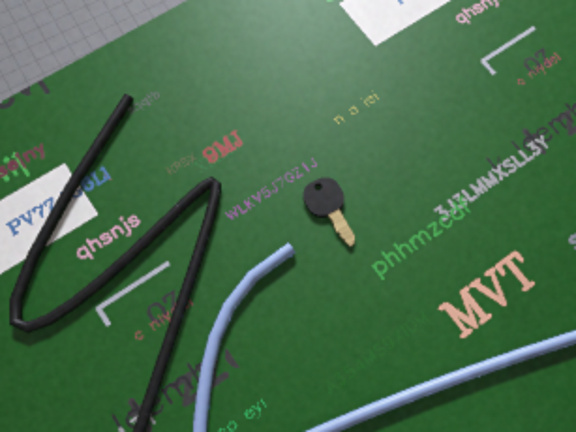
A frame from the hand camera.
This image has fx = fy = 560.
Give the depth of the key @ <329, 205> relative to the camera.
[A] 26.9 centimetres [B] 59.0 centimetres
[A]
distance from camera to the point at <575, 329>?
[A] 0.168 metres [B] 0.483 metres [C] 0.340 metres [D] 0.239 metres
[D]
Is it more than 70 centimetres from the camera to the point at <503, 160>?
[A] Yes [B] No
[B]
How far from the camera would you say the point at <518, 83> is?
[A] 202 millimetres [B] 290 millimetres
[B]
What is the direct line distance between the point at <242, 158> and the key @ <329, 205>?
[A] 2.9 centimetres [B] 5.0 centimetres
[B]
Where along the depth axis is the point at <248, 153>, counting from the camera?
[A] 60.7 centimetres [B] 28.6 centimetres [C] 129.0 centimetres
[B]
